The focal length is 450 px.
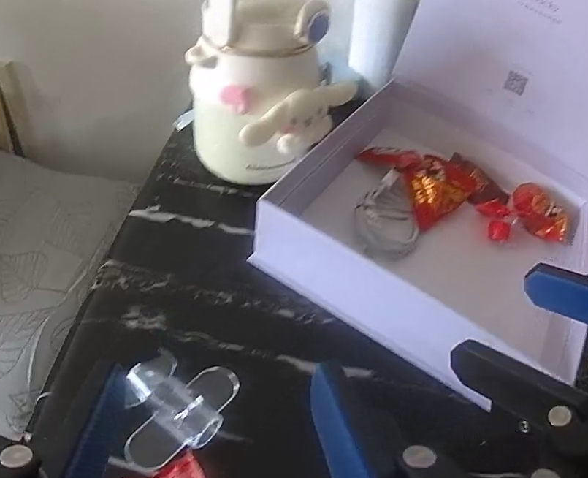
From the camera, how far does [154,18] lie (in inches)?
24.00

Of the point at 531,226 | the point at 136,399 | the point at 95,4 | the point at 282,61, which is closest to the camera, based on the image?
the point at 136,399

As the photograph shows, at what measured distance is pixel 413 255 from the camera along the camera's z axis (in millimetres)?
332

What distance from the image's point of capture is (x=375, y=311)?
0.888ft

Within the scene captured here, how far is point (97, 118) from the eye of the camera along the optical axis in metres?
0.76

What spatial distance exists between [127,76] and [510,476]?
0.75 meters

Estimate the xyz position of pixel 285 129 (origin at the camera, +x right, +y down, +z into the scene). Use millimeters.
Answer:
(-4, -74, 297)

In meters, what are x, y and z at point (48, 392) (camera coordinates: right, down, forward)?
(-0.147, 0.095, 0.232)

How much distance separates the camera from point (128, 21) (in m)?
0.61

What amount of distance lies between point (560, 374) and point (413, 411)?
97 mm

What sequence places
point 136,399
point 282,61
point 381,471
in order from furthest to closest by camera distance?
point 282,61
point 136,399
point 381,471

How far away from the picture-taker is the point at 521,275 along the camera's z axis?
332mm

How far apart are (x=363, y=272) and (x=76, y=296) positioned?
494 millimetres

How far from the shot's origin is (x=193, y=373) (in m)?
0.25

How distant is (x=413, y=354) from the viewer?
0.896ft

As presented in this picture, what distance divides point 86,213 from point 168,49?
0.31m

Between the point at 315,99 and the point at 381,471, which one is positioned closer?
the point at 381,471

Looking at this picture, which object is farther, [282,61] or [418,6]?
[418,6]

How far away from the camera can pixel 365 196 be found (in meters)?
0.35

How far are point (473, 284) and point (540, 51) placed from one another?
22.4 centimetres

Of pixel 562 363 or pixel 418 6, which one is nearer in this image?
pixel 562 363

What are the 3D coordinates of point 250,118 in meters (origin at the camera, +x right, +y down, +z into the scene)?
(-0.028, -0.082, 0.296)

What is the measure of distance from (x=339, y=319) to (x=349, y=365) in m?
0.03
